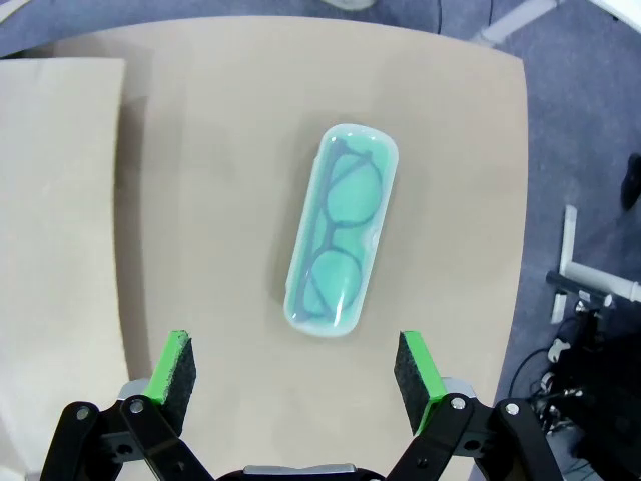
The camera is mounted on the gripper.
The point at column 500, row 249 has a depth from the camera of 0.313 m.
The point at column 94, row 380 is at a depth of 0.244 m.
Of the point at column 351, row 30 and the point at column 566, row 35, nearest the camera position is the point at column 351, row 30.
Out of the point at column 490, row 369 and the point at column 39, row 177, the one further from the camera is the point at column 490, row 369.
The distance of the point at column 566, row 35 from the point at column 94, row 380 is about 1.902 m.
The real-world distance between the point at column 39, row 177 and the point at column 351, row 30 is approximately 0.275 m.
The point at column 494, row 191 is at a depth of 0.304 m.
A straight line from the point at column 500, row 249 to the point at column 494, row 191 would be 0.054 m long.
